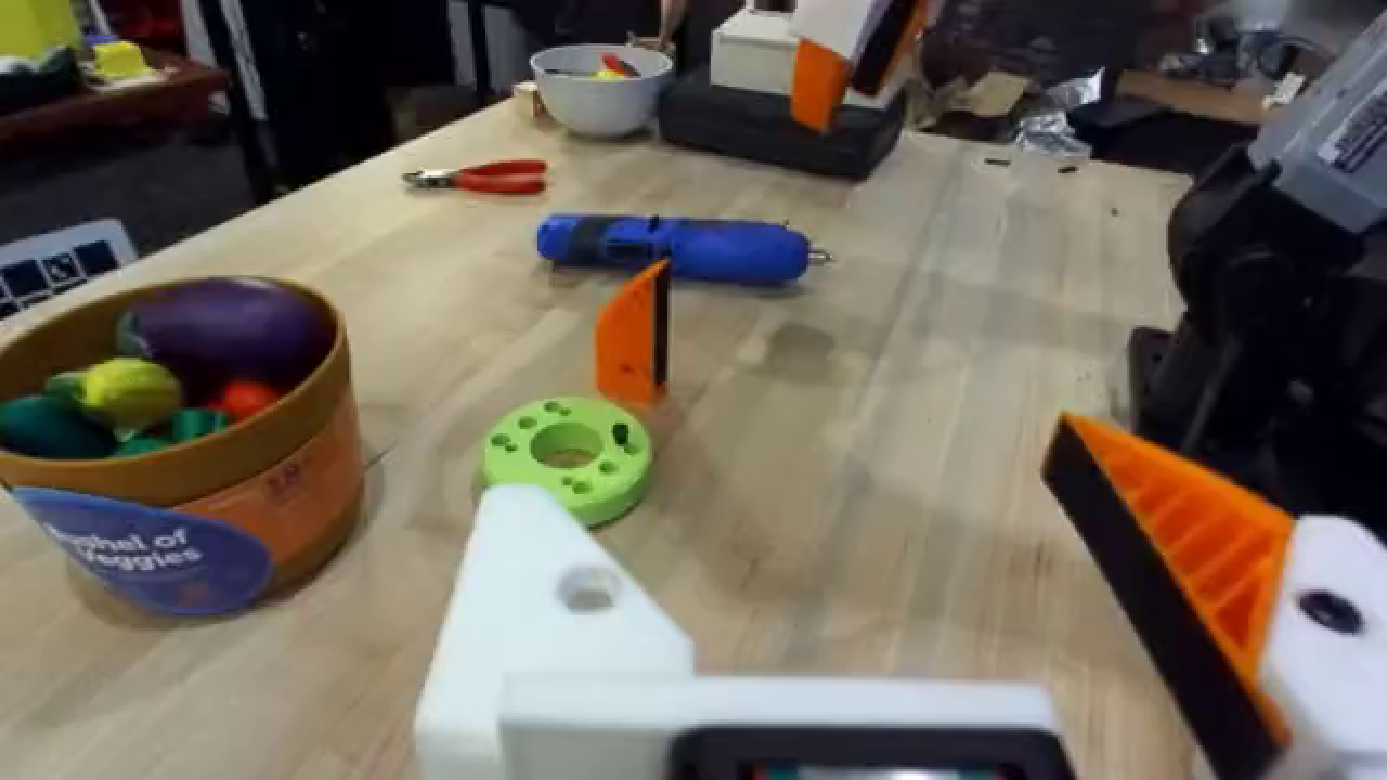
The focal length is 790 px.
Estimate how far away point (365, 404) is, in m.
0.464
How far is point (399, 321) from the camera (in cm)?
54.0
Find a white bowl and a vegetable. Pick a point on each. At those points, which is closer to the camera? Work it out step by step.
White bowl: pixel (603, 109), depth ≈ 81.2 cm
Vegetable: pixel (228, 328), depth ≈ 35.3 cm
Depths: 35.3 < 81.2
Answer: vegetable
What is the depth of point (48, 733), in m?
0.294
